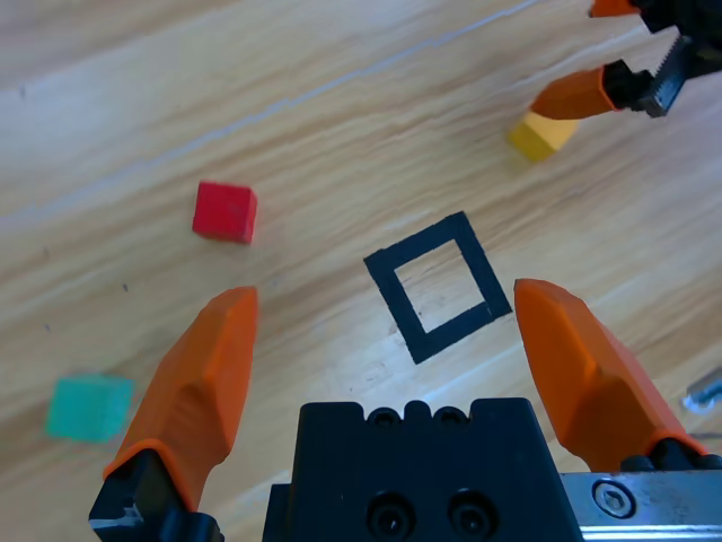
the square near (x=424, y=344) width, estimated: 10.1 centimetres
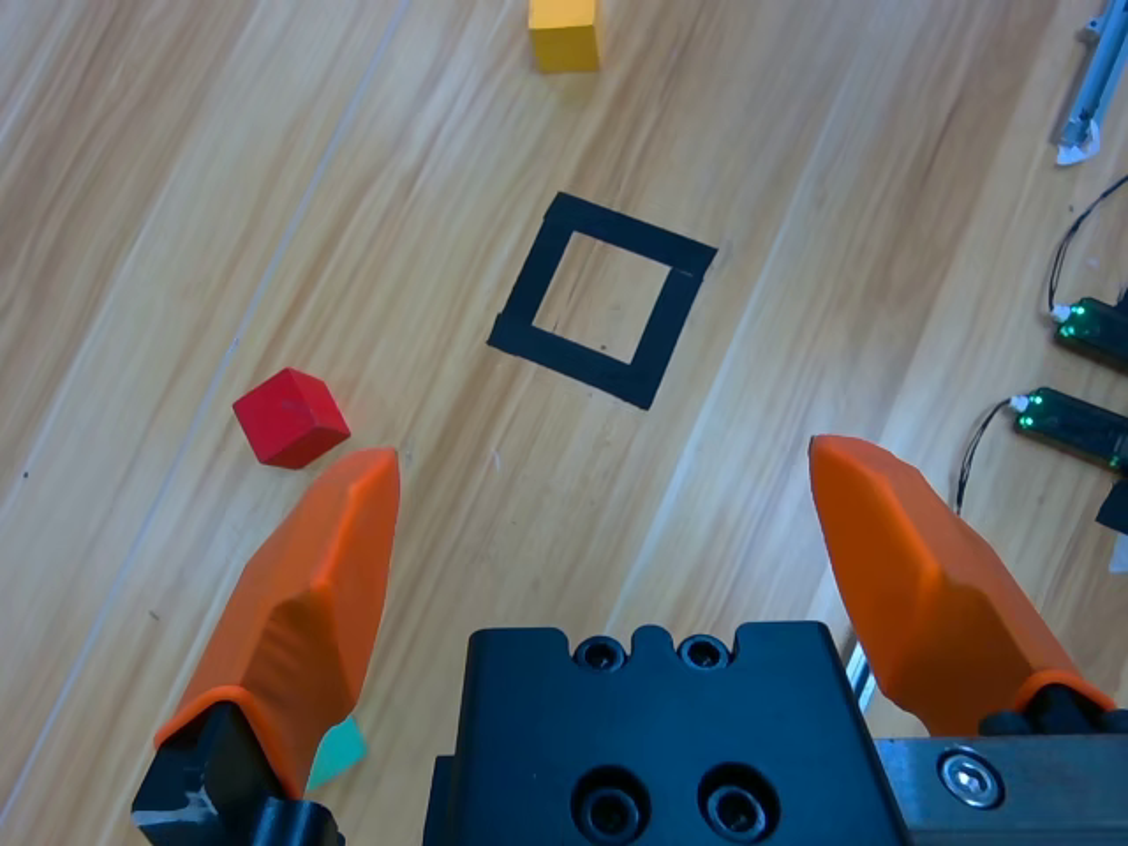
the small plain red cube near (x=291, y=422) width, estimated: 5.3 centimetres
